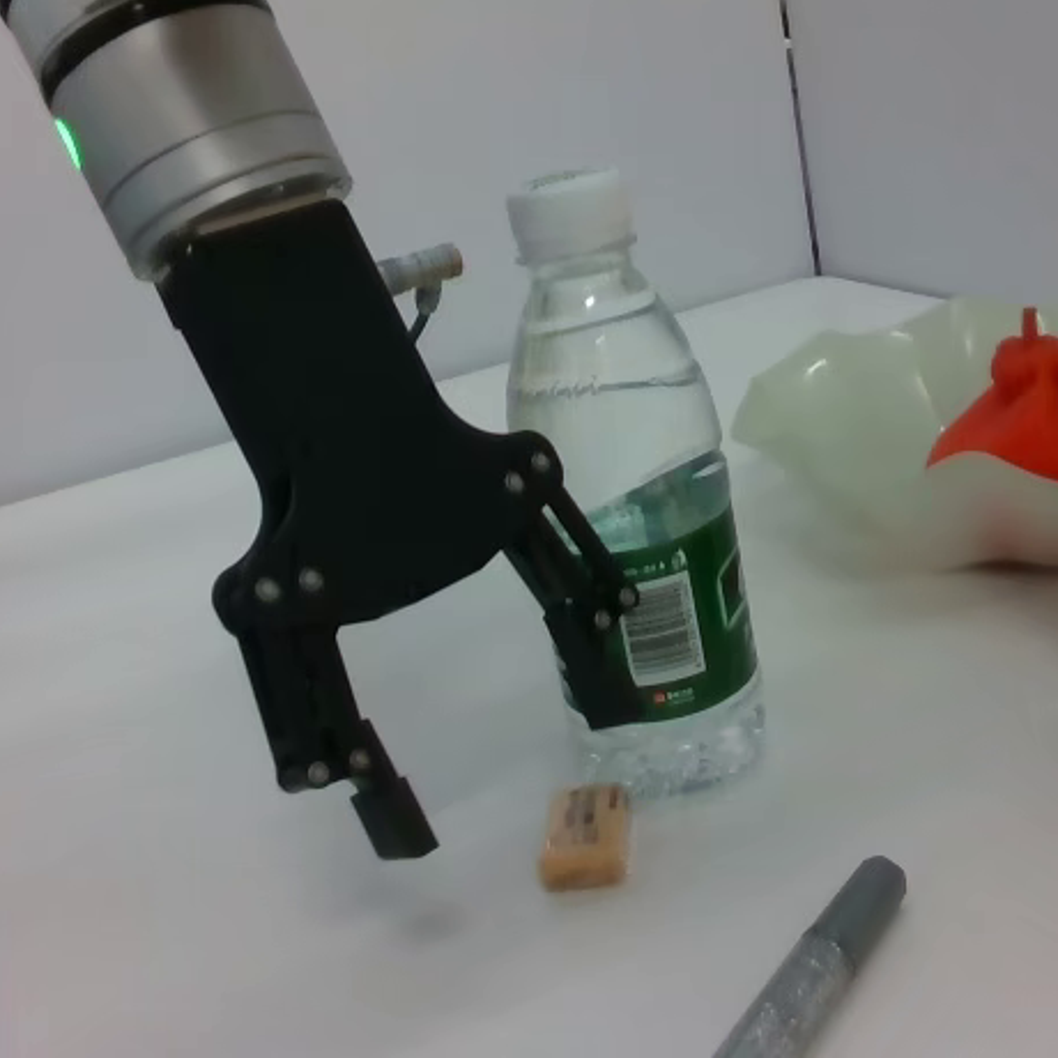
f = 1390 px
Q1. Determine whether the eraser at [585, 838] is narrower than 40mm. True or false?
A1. True.

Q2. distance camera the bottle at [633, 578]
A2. 379mm.

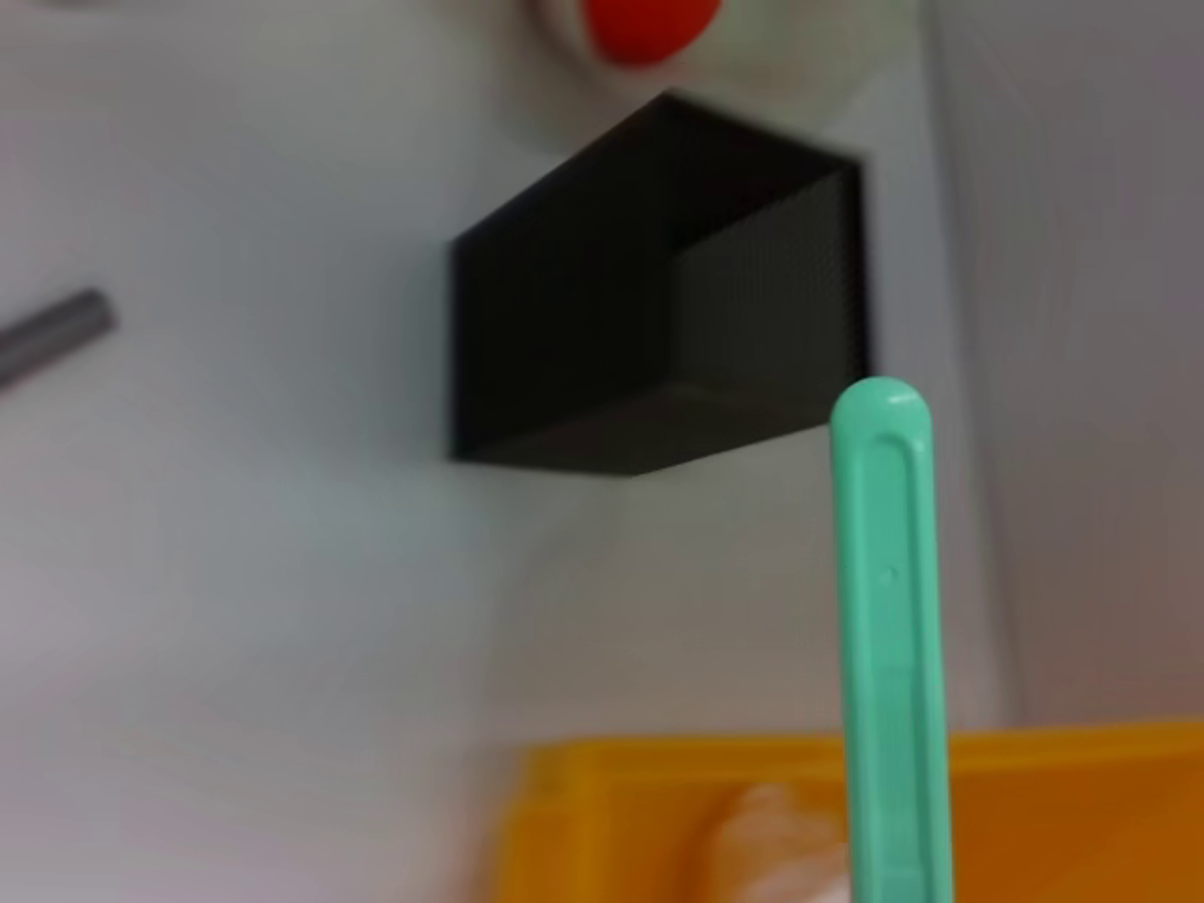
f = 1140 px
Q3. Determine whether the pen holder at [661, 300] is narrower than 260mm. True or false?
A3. True.

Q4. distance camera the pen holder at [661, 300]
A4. 267mm.

